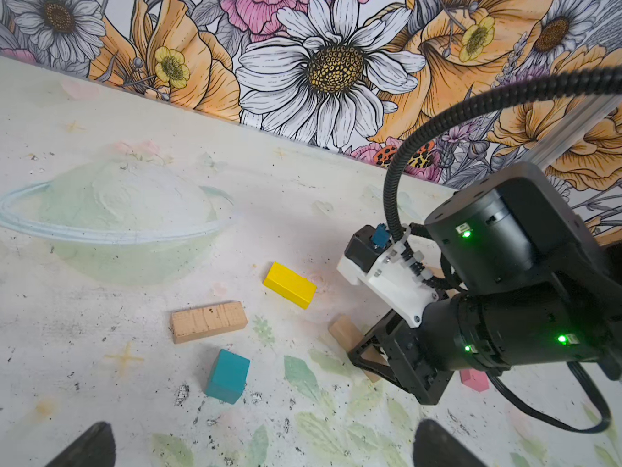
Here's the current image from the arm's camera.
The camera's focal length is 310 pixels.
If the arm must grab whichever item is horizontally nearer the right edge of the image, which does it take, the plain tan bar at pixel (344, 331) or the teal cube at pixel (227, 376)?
the plain tan bar
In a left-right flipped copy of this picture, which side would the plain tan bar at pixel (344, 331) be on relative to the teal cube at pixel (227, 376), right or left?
left
